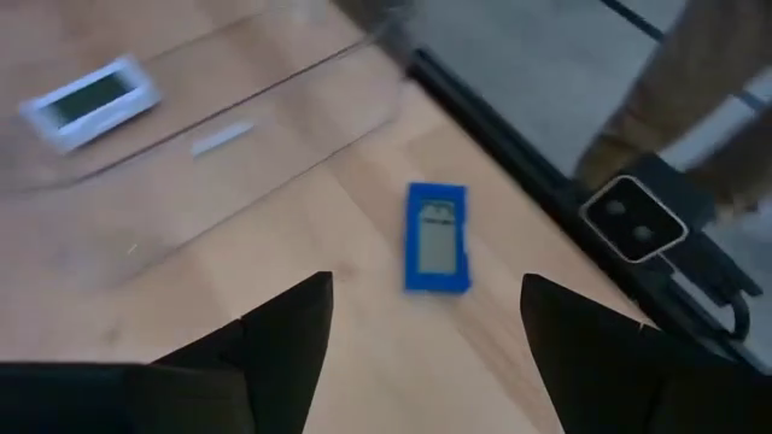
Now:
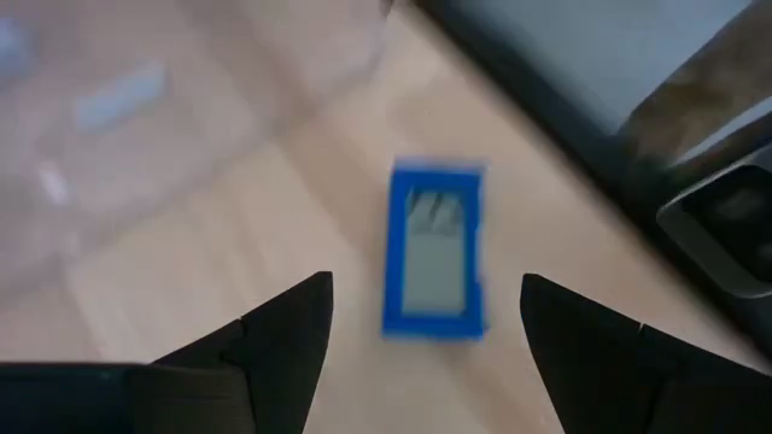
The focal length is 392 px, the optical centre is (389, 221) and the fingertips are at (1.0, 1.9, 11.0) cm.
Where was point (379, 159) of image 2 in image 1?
[399, 180]
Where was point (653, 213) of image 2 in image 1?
[576, 213]
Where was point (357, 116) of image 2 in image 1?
[383, 152]
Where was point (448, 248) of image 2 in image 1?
[445, 235]
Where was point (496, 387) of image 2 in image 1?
[477, 320]
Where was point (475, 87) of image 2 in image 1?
[460, 135]
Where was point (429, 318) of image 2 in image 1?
[434, 277]
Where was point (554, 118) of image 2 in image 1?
[515, 156]
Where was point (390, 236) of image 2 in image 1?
[408, 227]
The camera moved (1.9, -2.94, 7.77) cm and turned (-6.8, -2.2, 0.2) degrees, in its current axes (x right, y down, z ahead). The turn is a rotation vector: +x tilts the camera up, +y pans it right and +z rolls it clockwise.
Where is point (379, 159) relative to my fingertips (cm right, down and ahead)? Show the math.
Match in image 1: (399, 180)
Lens distortion: small
Corrected for the turn = (399, 180) rotated by (6.8, 2.2, -0.2) degrees = (414, 132)
Parallax in x = 414 - 379 = 35 px
Pixels from centre = 414 - 389 = 25 px
Depth = (focal length · move right - pixels from centre · move ahead) / parallax = (392 · 1.9 - 25 · 7.77) / 35 = (744.8 - 194.25) / 35 = 550.55 / 35 = 15.7 cm
Right of the camera = (x - centre x) · depth / focal length = (379 - 389) · 15.7 / 392 = -0.4 cm
Down from the camera = (y - centre y) · depth / focal length = (159 - 221) · 15.7 / 392 = -2.5 cm
From the fingertips = (right, down, depth) - fingertips = (-0.4, -2.5, 15.7) - (1.0, 1.9, 11.0) = (-1.4, -4.4, 4.7) cm
Between the fingers? no
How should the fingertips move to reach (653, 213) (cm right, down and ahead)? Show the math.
Match in image 1: (576, 213)
Lens distortion: small
Corrected for the turn = (576, 213) rotated by (6.8, 2.2, -0.2) degrees = (597, 165)
Parallax in x = 597 - 653 = -56 px
Pixels from centre = 597 - 389 = 208 px
Depth = (focal length · move right - pixels from centre · move ahead) / parallax = (392 · 1.9 - 208 · 7.77) / (-56) = (744.8 - 1616.16) / (-56) = -871.36 / (-56) = 15.6 cm
Right of the camera = (x - centre x) · depth / focal length = (653 - 389) · 15.6 / 392 = 10.5 cm
Down from the camera = (y - centre y) · depth / focal length = (213 - 221) · 15.6 / 392 = -0.3 cm
From the fingertips = (right, down, depth) - fingertips = (10.5, -0.3, 15.6) - (1.0, 1.9, 11.0) = (9.5, -2.2, 4.6) cm
Between the fingers? no
